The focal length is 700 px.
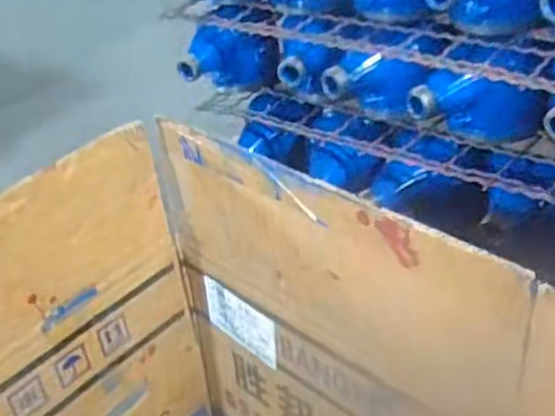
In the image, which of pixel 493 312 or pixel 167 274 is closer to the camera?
pixel 493 312

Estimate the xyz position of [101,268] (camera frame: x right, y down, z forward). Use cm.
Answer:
(-16.1, 5.5, 64.0)

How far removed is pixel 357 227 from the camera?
503mm

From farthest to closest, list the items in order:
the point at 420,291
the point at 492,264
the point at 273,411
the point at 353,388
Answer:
the point at 273,411 → the point at 353,388 → the point at 420,291 → the point at 492,264

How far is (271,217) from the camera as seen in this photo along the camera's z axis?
0.575 metres

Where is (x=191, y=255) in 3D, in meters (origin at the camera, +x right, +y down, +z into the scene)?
(-0.086, 0.048, 0.701)

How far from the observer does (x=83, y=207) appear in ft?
1.972

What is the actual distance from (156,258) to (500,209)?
331mm

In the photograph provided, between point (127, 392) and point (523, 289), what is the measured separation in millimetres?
457

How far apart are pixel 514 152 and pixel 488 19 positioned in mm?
112

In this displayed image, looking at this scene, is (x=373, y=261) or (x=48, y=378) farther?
(x=48, y=378)

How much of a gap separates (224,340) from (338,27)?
34.7 centimetres

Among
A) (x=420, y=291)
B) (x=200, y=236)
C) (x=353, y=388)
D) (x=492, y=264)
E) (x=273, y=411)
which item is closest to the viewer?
(x=492, y=264)

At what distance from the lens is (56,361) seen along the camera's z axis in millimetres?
639

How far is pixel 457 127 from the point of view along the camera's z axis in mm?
585

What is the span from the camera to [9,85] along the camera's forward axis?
1.970 metres

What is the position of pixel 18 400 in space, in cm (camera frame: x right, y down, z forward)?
(-22.9, 17.0, 62.2)

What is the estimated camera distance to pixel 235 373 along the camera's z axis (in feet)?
2.502

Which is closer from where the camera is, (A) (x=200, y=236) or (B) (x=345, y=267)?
(B) (x=345, y=267)

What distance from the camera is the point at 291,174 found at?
535 mm

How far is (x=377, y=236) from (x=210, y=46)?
0.291 m

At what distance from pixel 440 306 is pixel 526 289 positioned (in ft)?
0.248

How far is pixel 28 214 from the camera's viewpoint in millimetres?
559
